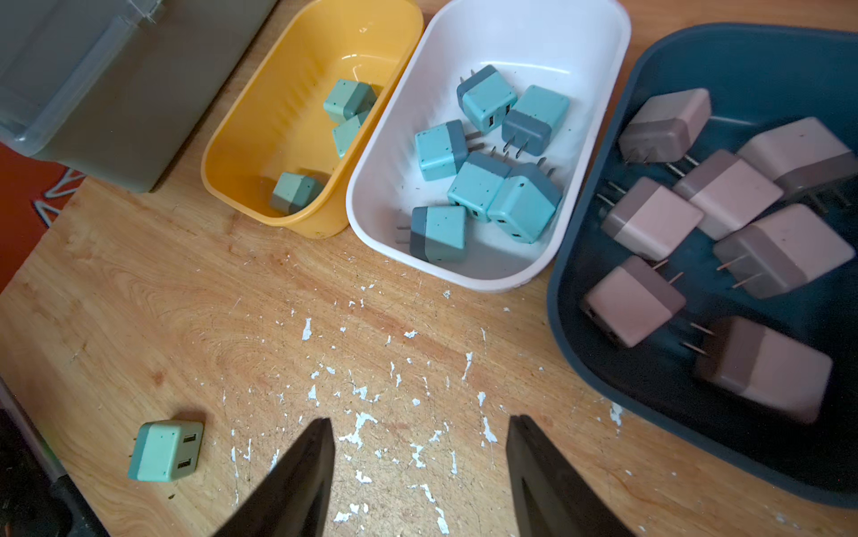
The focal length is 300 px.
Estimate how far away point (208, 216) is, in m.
0.368
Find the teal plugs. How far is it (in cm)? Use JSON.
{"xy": [482, 185], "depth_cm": 25.1}
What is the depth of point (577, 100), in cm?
27.9
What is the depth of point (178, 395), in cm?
29.9
